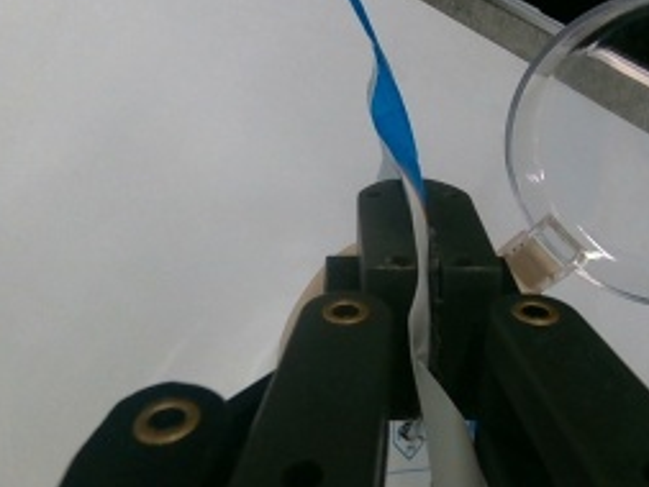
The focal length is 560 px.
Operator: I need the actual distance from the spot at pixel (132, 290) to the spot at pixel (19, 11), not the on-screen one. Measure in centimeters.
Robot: 15.8 centimeters
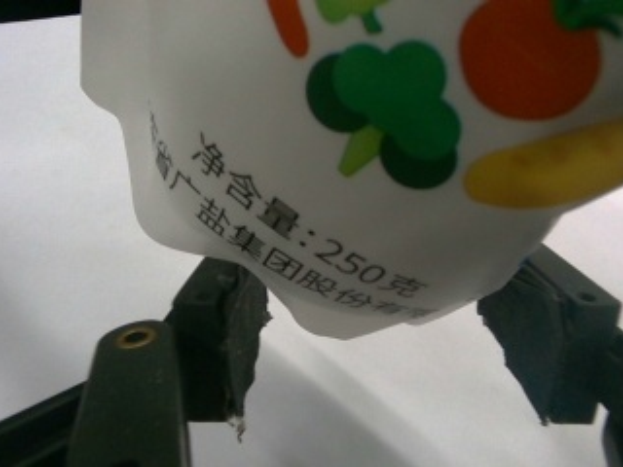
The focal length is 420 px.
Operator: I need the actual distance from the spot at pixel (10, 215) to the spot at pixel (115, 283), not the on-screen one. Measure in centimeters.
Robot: 5.7 centimeters
